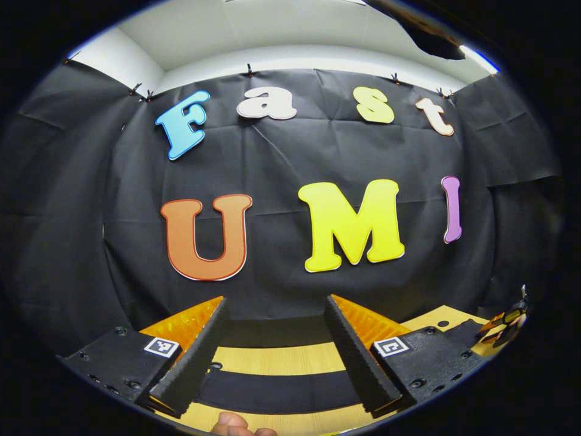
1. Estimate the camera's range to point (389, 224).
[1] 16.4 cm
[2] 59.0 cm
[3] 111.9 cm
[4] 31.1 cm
2
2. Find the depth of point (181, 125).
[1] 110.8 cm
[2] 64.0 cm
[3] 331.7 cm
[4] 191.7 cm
2
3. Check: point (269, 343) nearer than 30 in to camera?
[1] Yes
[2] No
1
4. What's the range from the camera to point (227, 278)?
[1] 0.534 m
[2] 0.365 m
1
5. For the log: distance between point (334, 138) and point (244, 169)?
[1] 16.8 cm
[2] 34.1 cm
2
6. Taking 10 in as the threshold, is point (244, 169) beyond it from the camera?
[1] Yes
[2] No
1
